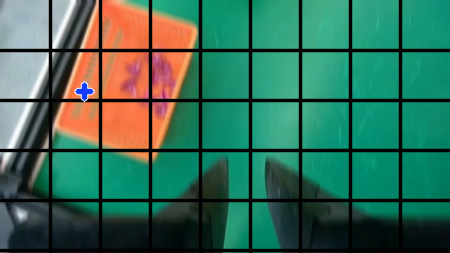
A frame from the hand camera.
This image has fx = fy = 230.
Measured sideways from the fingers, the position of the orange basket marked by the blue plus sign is 17.3 centimeters to the left.
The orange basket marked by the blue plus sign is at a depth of 25.7 centimeters.
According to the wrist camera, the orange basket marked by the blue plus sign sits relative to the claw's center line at 0.8 centimeters up.
